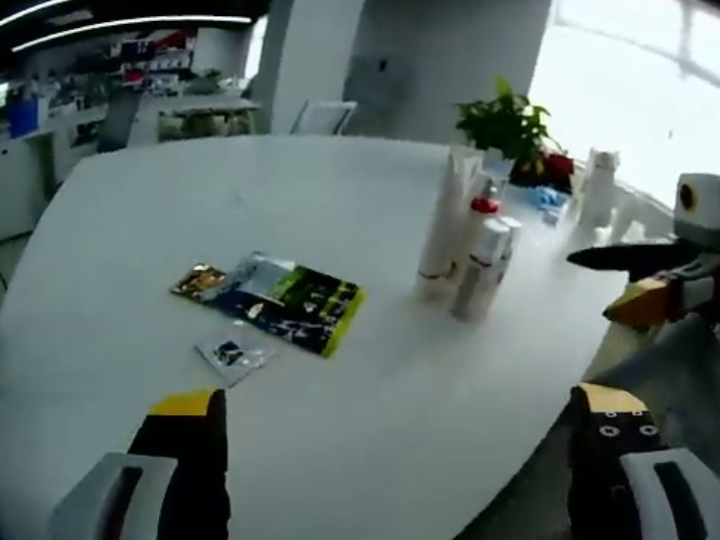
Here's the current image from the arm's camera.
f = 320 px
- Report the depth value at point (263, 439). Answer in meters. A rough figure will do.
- approx. 0.20 meters
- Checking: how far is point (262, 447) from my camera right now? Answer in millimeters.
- approx. 199 millimeters
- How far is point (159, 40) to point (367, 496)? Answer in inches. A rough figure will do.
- approx. 270 inches
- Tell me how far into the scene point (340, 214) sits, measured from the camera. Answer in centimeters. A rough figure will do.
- approx. 56 centimeters
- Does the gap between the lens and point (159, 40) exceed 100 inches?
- yes
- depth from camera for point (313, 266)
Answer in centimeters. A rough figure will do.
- approx. 41 centimeters
